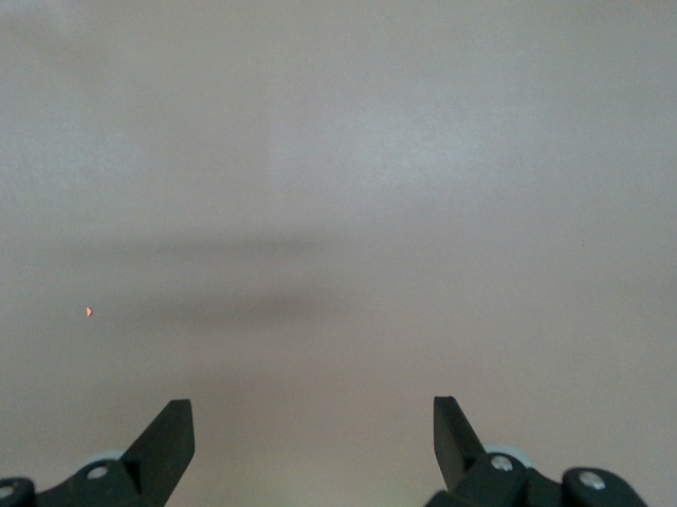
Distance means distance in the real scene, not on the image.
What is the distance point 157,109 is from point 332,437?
1.915 feet

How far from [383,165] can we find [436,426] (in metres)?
0.472

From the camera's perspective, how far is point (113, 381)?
0.670 metres

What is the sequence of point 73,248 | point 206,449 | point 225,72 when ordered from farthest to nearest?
point 206,449 > point 73,248 > point 225,72

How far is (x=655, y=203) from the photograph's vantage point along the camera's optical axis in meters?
0.604

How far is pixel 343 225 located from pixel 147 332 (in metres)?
0.358

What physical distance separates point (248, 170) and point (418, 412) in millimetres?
470

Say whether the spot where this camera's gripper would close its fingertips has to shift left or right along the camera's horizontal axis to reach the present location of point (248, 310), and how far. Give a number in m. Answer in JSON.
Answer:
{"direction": "left", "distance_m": 0.136}

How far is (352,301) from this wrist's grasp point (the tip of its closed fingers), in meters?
0.476

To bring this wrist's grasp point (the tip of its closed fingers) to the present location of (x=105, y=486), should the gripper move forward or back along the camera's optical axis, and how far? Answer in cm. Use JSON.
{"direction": "back", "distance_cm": 6.7}

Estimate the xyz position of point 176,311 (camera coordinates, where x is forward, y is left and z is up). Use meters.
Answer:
(0.648, 0.262, -0.089)

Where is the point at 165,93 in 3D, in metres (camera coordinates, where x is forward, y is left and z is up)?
(0.592, 0.256, 0.236)

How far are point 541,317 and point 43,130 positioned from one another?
2.652ft

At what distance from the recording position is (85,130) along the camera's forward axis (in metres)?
0.603

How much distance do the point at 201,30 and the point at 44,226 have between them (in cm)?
38.4

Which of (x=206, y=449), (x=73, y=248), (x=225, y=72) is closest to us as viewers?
(x=225, y=72)

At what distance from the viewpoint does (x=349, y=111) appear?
0.592m

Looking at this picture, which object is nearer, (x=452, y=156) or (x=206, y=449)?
(x=452, y=156)

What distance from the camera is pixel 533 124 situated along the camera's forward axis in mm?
589

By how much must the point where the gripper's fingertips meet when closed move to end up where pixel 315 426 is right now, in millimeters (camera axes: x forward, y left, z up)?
(511, 31, -224)

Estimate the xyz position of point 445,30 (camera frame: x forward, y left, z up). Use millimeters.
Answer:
(570, -147, 316)

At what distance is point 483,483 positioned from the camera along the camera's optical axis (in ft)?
0.323

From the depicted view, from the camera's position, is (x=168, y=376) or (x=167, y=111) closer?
(x=167, y=111)

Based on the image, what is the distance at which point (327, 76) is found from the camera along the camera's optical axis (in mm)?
584

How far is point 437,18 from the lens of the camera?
1.862 feet

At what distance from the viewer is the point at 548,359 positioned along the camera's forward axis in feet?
2.125
